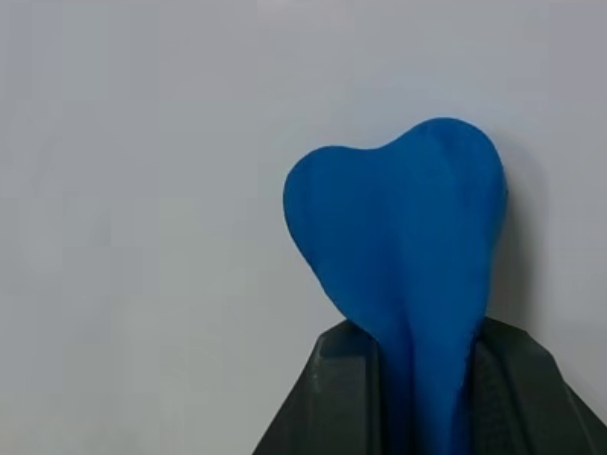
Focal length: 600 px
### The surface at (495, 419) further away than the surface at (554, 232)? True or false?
false

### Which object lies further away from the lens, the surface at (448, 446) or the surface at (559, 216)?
Looks like the surface at (559, 216).

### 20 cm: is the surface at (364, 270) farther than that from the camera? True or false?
false

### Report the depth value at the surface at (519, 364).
Depth: 7.2 cm.

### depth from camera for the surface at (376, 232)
That's 9.3 cm.

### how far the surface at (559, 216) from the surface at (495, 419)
It comes to 4.5 cm.

